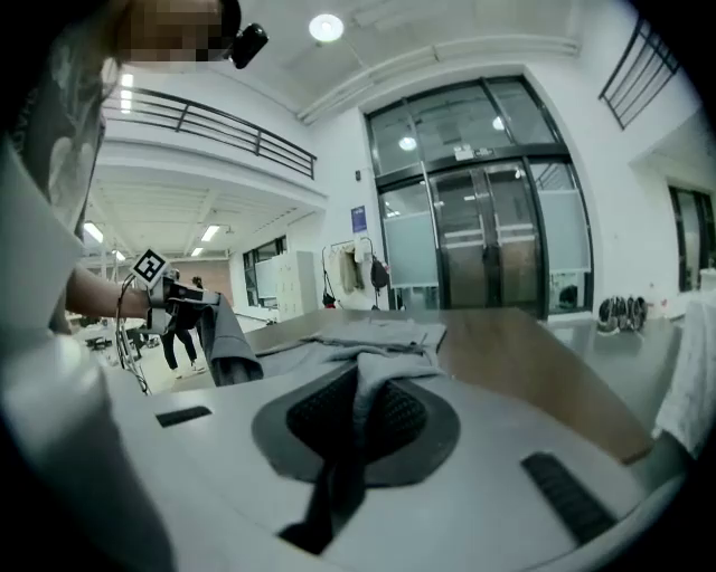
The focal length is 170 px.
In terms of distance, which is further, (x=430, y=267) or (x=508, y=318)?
(x=430, y=267)

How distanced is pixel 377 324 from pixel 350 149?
11.426 ft

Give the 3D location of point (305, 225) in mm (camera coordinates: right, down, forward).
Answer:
(-1230, -1221, 3606)

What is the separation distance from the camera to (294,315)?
11.112 ft

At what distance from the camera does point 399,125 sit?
2626 mm

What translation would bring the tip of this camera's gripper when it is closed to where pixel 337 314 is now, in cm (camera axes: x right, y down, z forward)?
(-13.1, 15.5, 86.9)

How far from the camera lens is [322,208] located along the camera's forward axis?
125.91 inches

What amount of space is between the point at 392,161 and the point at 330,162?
1268 millimetres

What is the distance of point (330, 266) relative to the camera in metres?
2.92

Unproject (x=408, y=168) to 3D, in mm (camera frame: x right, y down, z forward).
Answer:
(838, -1937, 2573)

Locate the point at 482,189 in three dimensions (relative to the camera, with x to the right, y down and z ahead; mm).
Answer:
(1870, -1380, 2076)

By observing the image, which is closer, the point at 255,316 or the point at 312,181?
the point at 312,181

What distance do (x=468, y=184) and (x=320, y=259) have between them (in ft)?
9.90

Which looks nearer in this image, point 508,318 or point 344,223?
point 508,318

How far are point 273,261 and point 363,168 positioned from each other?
2.74 m

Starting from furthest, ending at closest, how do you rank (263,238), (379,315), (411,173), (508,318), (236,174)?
(263,238) → (411,173) → (236,174) → (379,315) → (508,318)

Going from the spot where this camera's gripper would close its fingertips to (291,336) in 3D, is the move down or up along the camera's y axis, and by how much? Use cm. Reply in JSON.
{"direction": "down", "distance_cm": 18.5}

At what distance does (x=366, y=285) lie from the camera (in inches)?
115.85

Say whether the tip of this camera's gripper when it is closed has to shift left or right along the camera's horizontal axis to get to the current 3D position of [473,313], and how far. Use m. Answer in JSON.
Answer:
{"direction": "right", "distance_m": 0.516}

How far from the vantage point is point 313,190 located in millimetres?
2904

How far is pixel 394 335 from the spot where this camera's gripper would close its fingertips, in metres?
0.48

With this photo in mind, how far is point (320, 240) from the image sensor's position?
11.190ft

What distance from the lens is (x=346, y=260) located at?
2589 millimetres

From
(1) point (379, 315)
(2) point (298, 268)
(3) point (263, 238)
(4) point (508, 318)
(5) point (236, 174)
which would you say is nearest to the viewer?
(4) point (508, 318)

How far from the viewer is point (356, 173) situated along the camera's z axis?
276.6cm

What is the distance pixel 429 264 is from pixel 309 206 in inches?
95.18

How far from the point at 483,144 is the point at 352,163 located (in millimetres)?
2351
